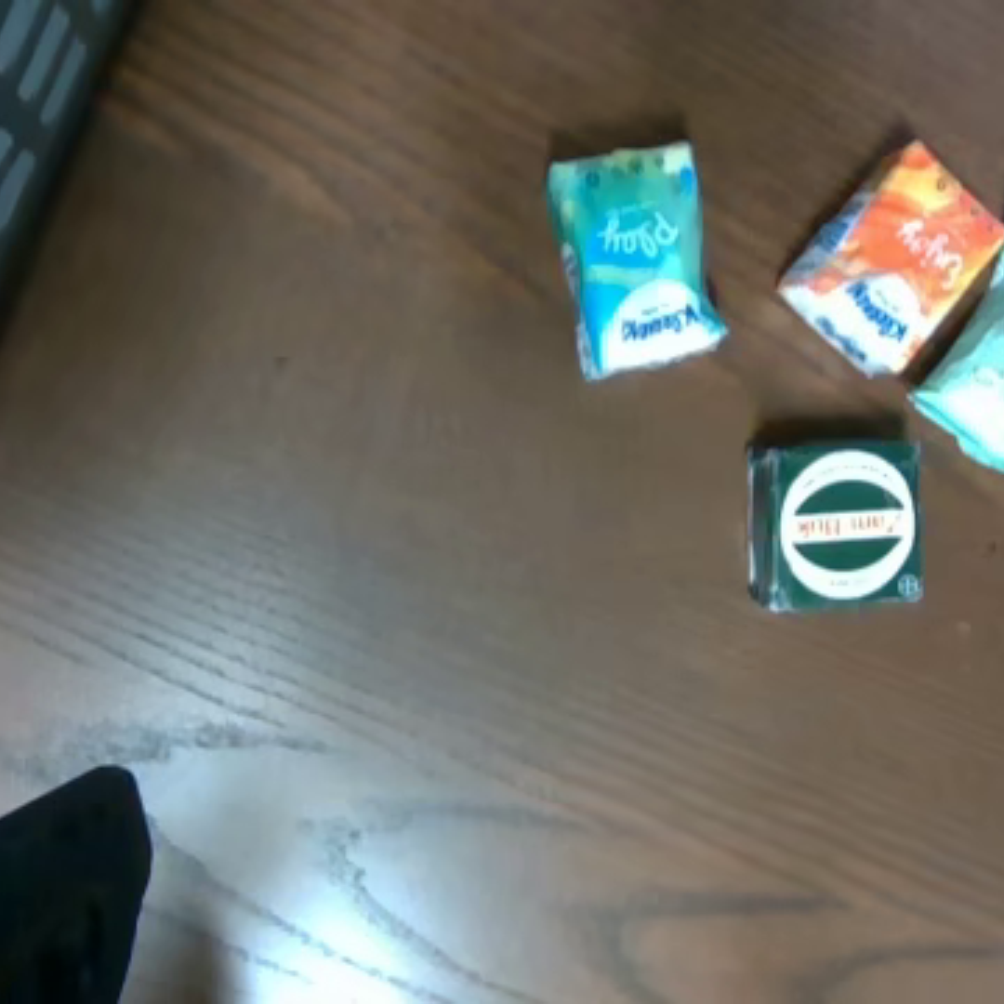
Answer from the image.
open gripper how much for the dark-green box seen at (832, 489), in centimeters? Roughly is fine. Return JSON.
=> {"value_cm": 7}
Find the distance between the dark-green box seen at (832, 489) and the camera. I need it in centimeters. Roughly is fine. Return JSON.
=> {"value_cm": 34}
